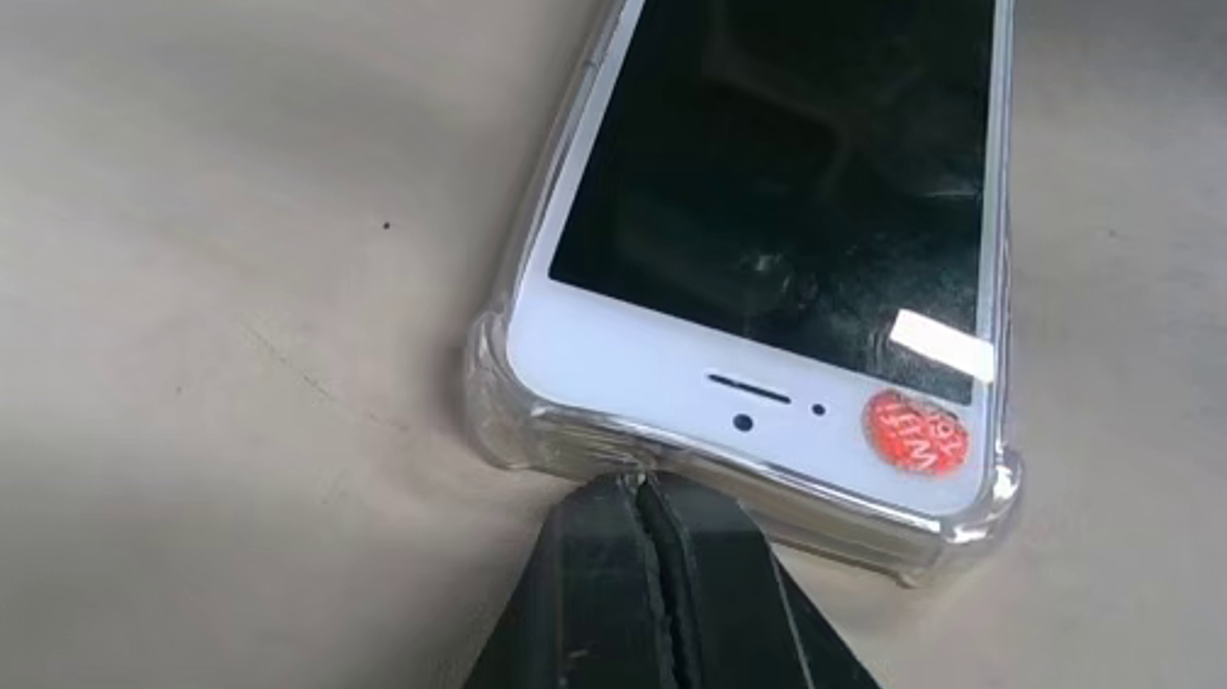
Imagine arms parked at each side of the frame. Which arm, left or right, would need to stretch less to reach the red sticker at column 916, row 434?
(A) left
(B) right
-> (B) right
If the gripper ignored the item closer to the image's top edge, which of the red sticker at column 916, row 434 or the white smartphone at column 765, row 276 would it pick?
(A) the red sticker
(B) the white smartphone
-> (A) the red sticker
